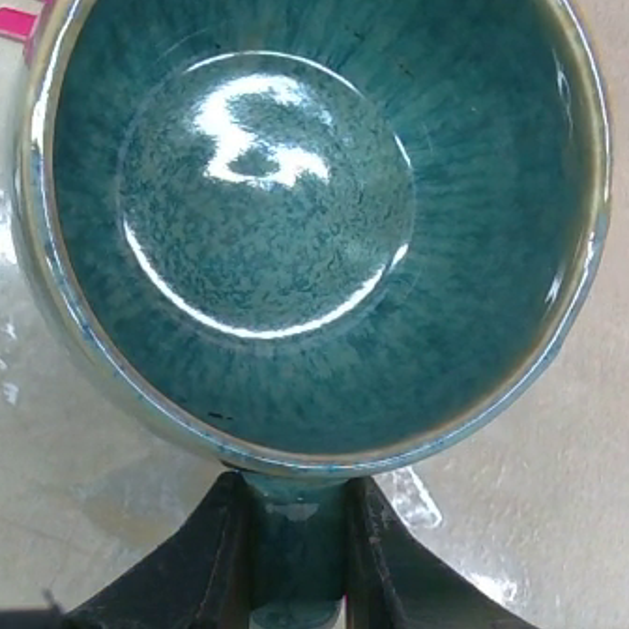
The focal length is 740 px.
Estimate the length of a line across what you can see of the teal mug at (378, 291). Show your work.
Real size ≈ 8.7 cm
Edges: (34, 291), (586, 291)
Size in pixels = 586 - 34 = 552 px
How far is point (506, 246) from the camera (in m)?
0.137
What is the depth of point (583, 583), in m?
0.219
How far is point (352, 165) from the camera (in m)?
0.149
